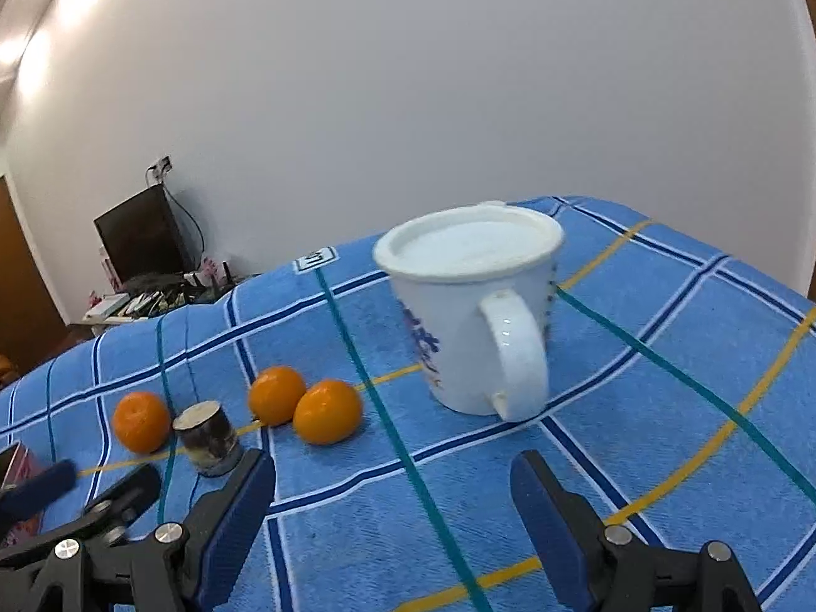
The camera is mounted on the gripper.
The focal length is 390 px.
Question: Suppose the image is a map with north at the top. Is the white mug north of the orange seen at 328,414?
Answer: Yes.

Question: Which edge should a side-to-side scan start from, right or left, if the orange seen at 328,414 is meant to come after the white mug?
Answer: Right.

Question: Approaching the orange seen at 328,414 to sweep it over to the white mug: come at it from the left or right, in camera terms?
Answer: Left.

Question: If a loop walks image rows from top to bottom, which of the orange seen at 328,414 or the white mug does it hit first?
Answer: The white mug.

